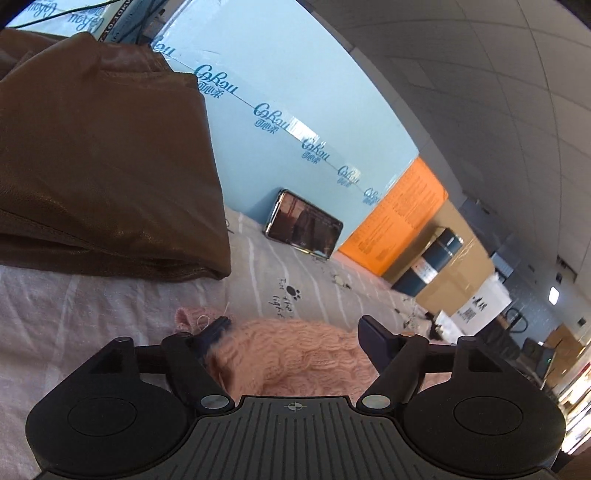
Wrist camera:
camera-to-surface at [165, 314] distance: 15.5 cm.
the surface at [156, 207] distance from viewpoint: 14.1 cm.
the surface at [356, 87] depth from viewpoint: 33.4 cm.
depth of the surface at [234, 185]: 35.7 cm.
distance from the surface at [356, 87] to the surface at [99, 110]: 32.9 cm.
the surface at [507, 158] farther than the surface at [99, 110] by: 259.7 cm.
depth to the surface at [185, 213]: 16.6 cm.
